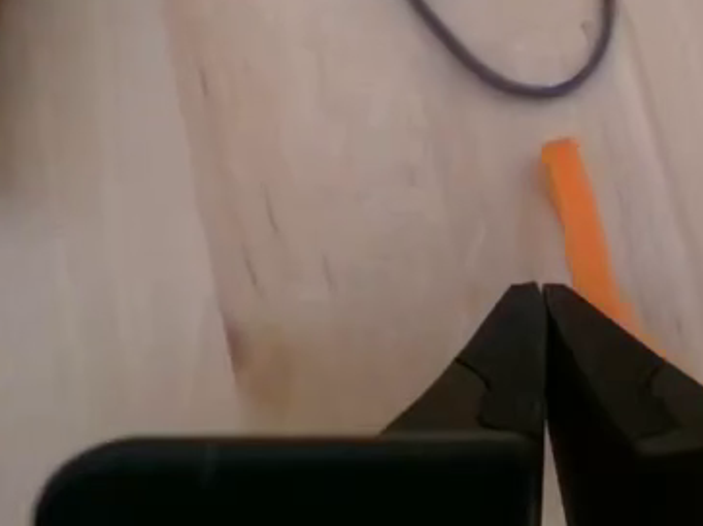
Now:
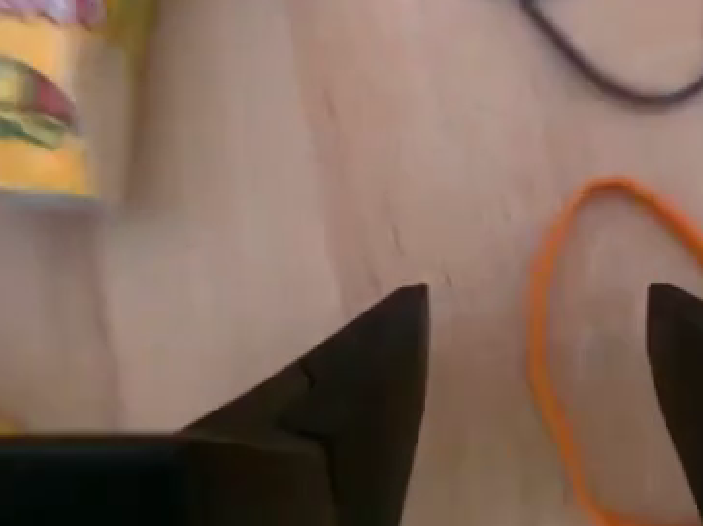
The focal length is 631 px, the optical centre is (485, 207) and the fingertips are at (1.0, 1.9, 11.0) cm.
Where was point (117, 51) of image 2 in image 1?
out of view
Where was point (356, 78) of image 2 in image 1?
[234, 60]
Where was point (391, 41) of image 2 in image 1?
[272, 24]
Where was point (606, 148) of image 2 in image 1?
[489, 140]
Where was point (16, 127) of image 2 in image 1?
out of view
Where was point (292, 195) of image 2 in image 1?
[163, 180]
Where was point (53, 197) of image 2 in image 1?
out of view
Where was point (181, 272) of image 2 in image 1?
[38, 260]
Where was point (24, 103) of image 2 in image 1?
out of view
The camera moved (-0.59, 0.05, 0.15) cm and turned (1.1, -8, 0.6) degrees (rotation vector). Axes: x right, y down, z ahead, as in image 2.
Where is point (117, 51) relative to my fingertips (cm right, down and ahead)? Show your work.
In image 1: out of view, so can't triangulate
Estimated depth ≈ 10.9 cm
Right of the camera = (x - centre x) * depth / focal length = (117 - 485) * 10.9 / 631 = -6.4 cm
Down from the camera = (y - centre y) * depth / focal length = (51 - 207) * 10.9 / 631 = -2.7 cm
From the fingertips = (right, down, depth) - fingertips = (-6.4, -2.7, 10.9) - (1.0, 1.9, 11.0) = (-7.4, -4.6, -0.1) cm
Would the fingertips close on that exact spot? no
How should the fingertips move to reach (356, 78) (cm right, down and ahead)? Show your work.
In image 1: (234, 60)
Lens distortion: small
With the camera's turn undone = (234, 60) rotated by (-1.1, 8, -0.6) degrees = (331, 81)
Parallax in x = 331 - 356 = -25 px
Pixels from centre = 331 - 485 = -154 px
Depth = (focal length * move right - pixels from centre * move ahead) / parallax = (631 * (-0.59) - (-154) * 0.15) / (-25) = (-372.29 - (-23.1)) / (-25) = -349.19 / (-25) = 14.0 cm
Right of the camera = (x - centre x) * depth / focal length = (356 - 485) * 14.0 / 631 = -2.9 cm
Down from the camera = (y - centre y) * depth / focal length = (78 - 207) * 14.0 / 631 = -2.9 cm
From the fingertips = (right, down, depth) - fingertips = (-2.9, -2.9, 14.0) - (1.0, 1.9, 11.0) = (-3.9, -4.8, 3.0) cm
Would the fingertips close on that exact spot? no
